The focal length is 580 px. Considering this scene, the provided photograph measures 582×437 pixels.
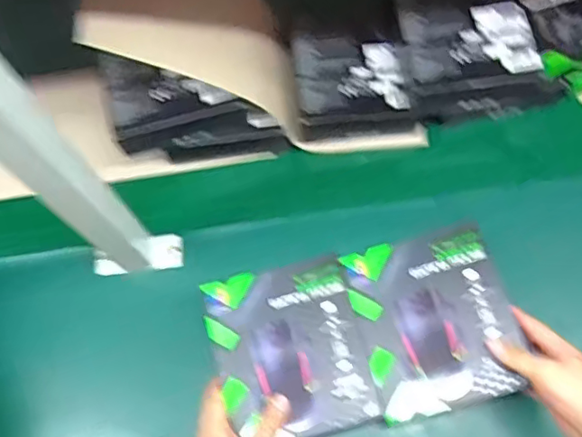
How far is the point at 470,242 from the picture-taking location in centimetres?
62.7

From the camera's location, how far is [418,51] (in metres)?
0.680

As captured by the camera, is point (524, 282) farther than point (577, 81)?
Yes

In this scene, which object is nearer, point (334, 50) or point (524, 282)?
point (334, 50)

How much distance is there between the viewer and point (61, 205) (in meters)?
0.517

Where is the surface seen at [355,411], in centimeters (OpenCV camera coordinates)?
(6.6, 19.7, 59.6)

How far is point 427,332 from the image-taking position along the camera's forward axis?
1.989ft

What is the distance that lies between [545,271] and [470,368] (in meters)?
0.365

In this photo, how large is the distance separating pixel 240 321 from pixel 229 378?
60mm

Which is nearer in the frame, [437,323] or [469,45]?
[437,323]

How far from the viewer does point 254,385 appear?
2.010ft

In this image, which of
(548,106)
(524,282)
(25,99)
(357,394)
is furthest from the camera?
(524,282)

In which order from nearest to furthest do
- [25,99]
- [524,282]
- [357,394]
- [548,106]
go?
[25,99]
[357,394]
[548,106]
[524,282]

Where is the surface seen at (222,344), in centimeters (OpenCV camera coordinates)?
(-7.3, 13.4, 62.5)

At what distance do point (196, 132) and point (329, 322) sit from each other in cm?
27.8

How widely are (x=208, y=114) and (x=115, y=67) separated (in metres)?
0.121

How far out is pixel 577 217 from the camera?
814 mm

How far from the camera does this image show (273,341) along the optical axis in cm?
62.4

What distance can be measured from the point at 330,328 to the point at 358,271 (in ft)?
0.226

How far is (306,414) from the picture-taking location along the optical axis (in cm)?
59.8

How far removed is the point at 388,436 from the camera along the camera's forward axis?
0.630 metres

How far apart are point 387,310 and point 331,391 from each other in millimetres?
103

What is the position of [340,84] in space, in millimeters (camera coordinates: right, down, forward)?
(63, -168, 733)
